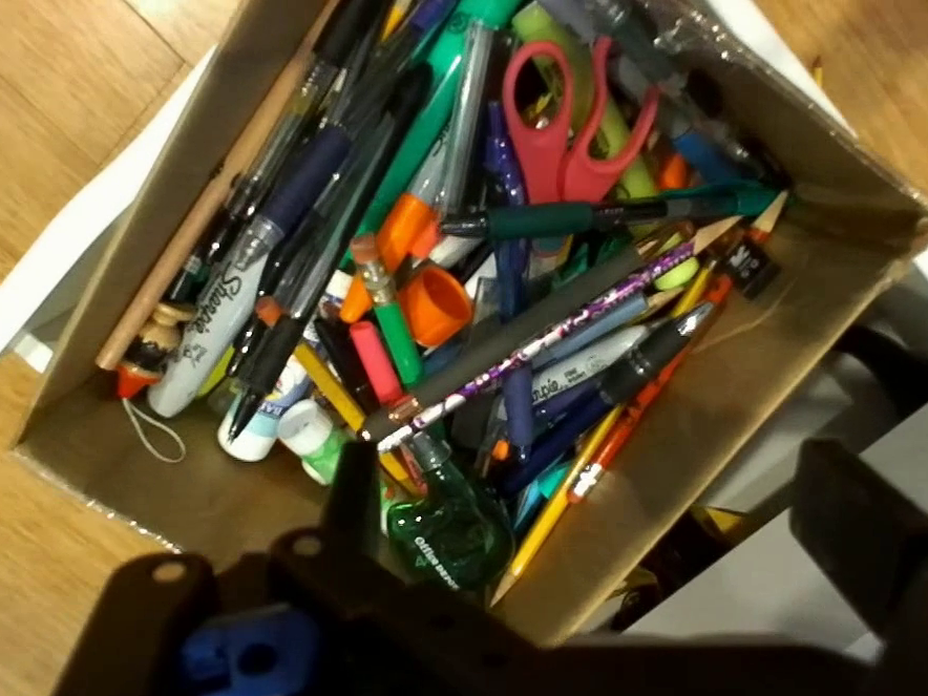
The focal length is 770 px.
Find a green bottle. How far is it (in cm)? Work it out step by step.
Location: (450, 536)
Endpoints: (401, 558), (480, 488)
Size in pixels = √((480 − 401)² + (558 − 488)²) = 106 px
True size ≈ 4.5 cm
Depth = focal length × true size ÷ size in pixels = 770 × 4.5 ÷ 106 = 32.7 cm
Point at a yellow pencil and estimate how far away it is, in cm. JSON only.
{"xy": [557, 505], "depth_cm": 31.9}
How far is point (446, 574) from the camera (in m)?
0.319
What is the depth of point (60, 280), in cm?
31.4
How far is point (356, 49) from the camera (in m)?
0.260
